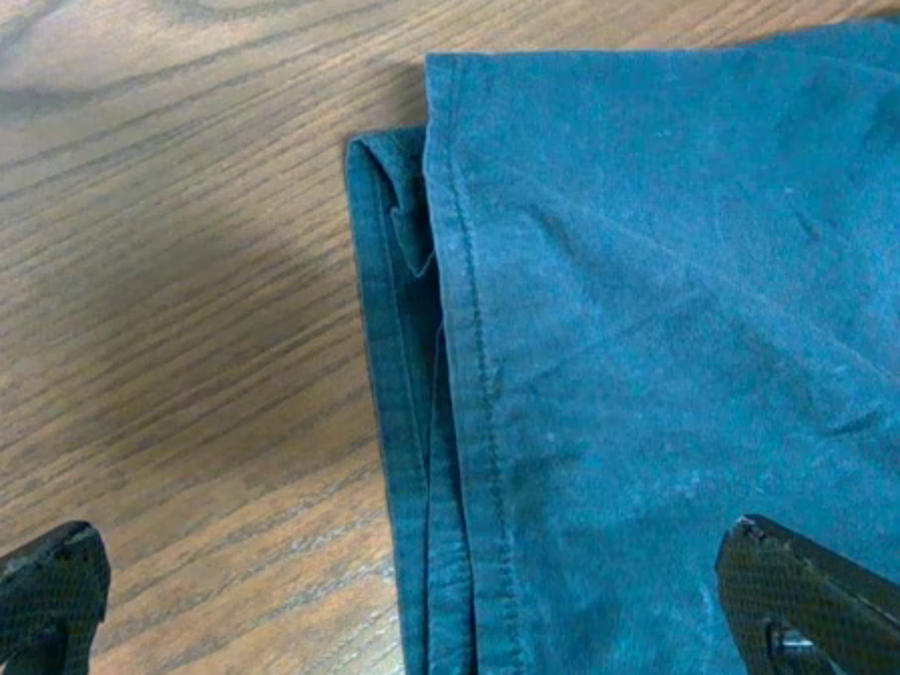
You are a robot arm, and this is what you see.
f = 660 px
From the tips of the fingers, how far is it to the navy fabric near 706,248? Around 206 millimetres to the navy fabric near 706,248.
